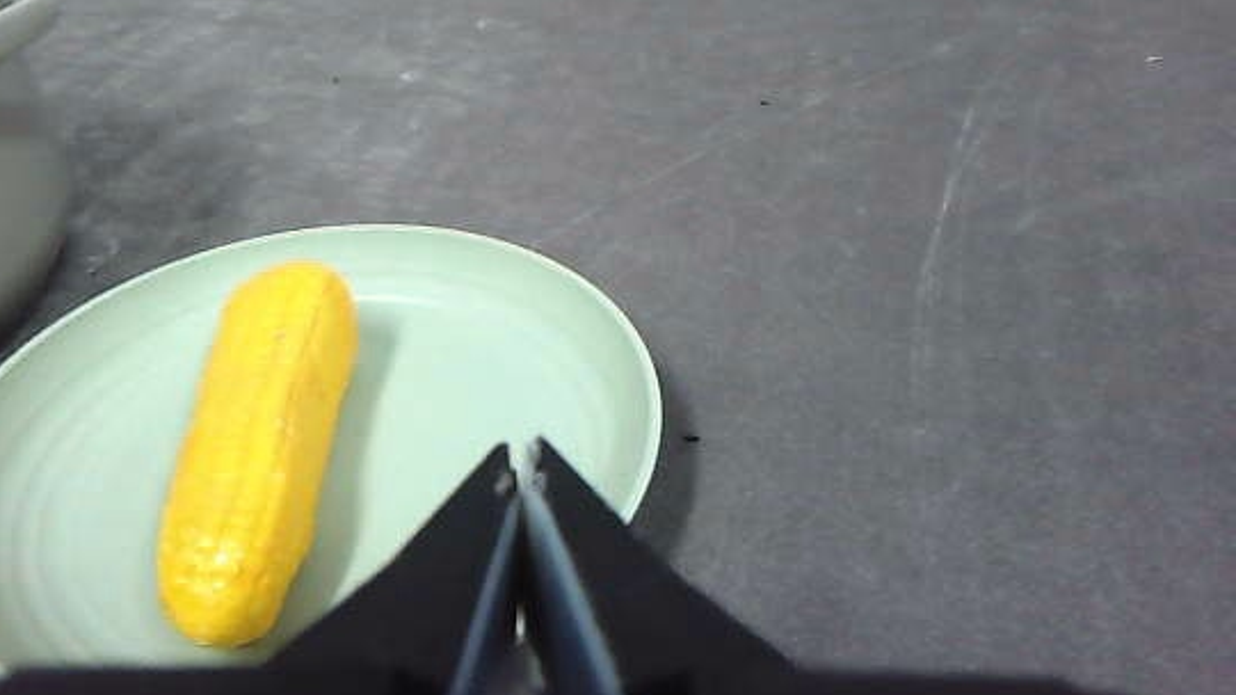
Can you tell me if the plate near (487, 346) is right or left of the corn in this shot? right
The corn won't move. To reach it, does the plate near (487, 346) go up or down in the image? down
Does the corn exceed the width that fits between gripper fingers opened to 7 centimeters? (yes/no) No.
